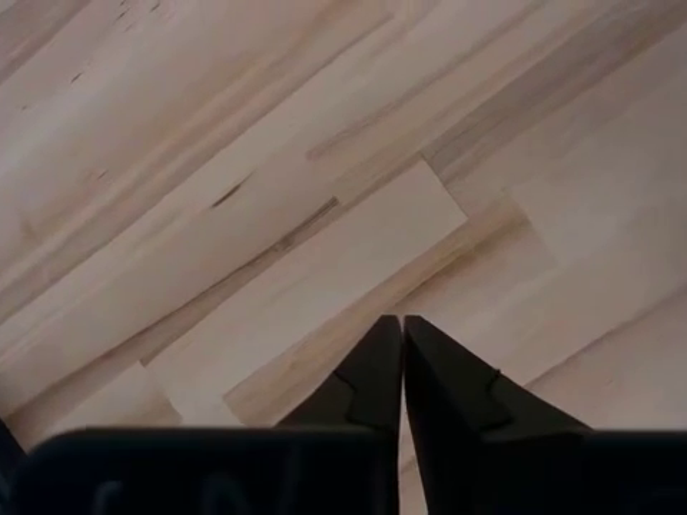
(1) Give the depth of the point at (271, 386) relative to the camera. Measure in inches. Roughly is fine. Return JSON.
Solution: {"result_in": 11}
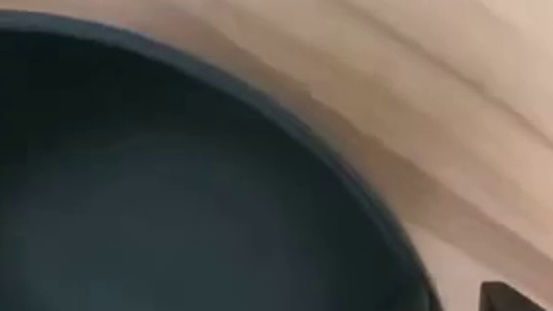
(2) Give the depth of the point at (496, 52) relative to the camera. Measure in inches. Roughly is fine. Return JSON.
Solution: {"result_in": 7}
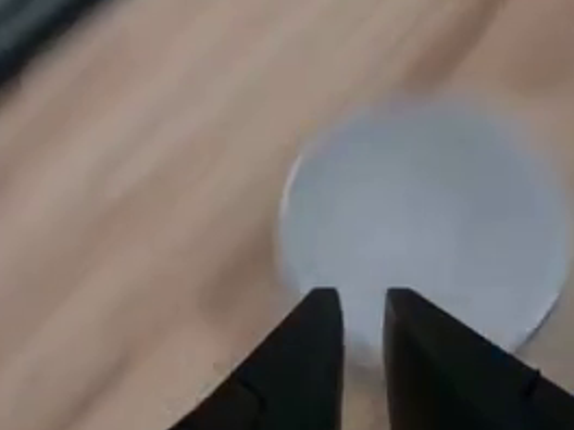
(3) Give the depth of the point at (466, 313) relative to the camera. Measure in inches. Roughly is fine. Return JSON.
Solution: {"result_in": 14}
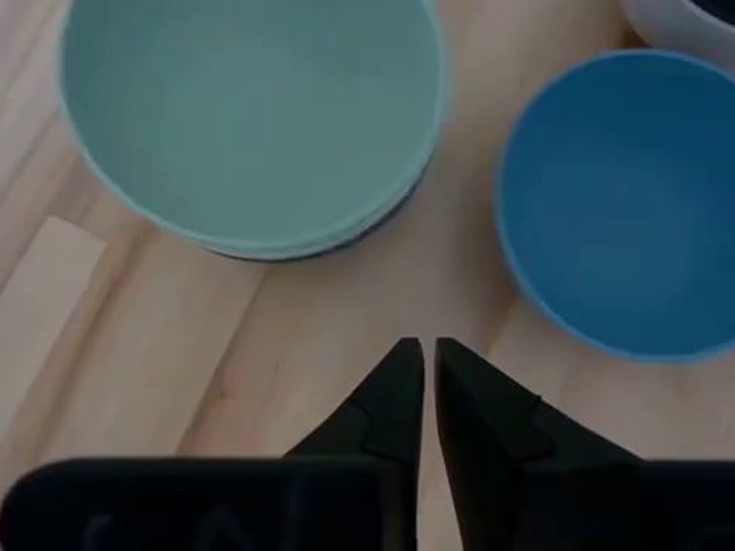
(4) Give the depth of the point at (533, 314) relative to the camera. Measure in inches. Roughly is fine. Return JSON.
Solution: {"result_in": 12}
